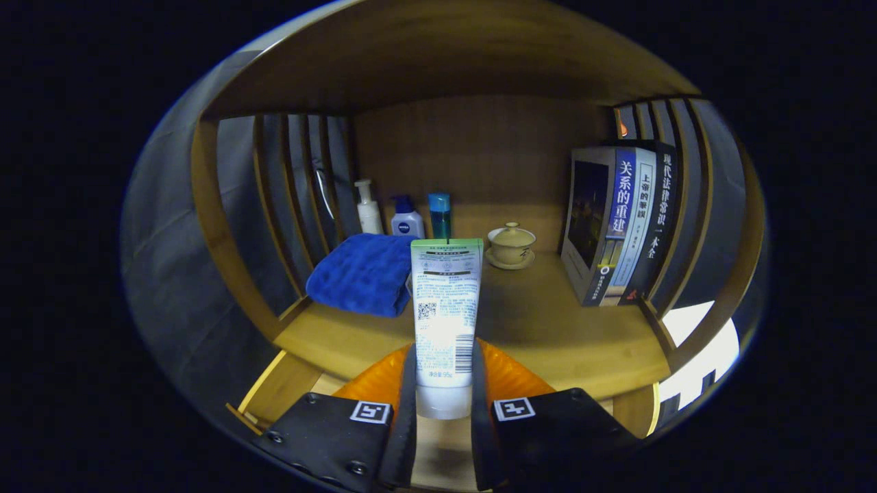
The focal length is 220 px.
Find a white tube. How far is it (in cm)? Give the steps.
Position in the image: (445, 322)
Opposite edges: (414, 329), (475, 328)
Size in the image = sqrt((475 - 414)^2 + (329 - 328)^2) = 61 px
Physical size: about 3.5 cm
Distance = focal length * physical size / size in the image = 220 * 3.5 / 61 = 12.6 cm
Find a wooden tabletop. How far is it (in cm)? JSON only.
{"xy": [549, 329], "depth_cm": 29.3}
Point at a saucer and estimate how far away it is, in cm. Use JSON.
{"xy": [520, 266], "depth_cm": 43.2}
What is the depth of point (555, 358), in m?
0.245
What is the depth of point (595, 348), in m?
0.244
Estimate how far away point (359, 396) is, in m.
0.072
